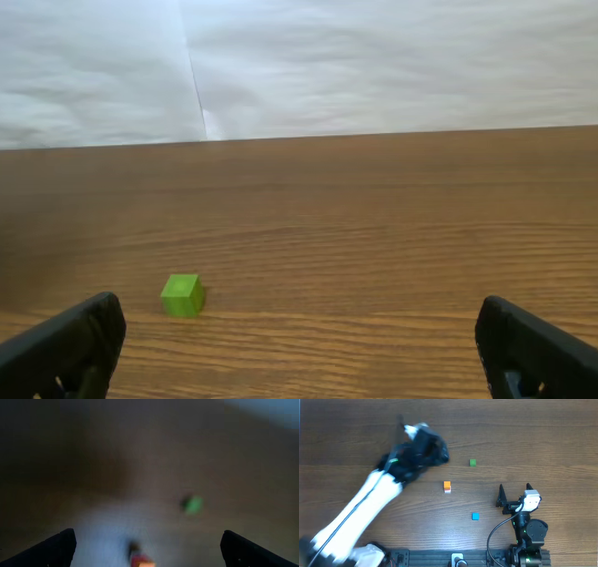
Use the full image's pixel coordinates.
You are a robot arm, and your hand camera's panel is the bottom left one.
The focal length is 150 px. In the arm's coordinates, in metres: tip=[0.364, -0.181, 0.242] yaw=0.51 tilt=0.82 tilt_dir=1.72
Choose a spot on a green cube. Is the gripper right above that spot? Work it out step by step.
Green cube: pixel (192, 504)
Spot straight below the gripper: (105, 529)
Gap right in the image: about 0.219 m
Gap up in the image: about 0.072 m
Image right, in the arm's axes = (cos(yaw), sin(yaw)) = (cos(0.51), sin(0.51)) = (0.873, 0.488)
Image up, in the arm's axes = (-sin(yaw), cos(yaw)) = (-0.488, 0.873)
Move = gap right * image right + gap up * image up = 0.219 * (0.873, 0.488) + 0.072 * (-0.488, 0.873) = (0.156, 0.170) m
Goal = tip + move = (0.364, -0.181) + (0.156, 0.170) = (0.520, -0.011) m
Length of the move = sqrt(0.156^2 + 0.170^2) = 0.231 m
Lined up (within 0.02 m)? 0.231 >= 0.02, so no
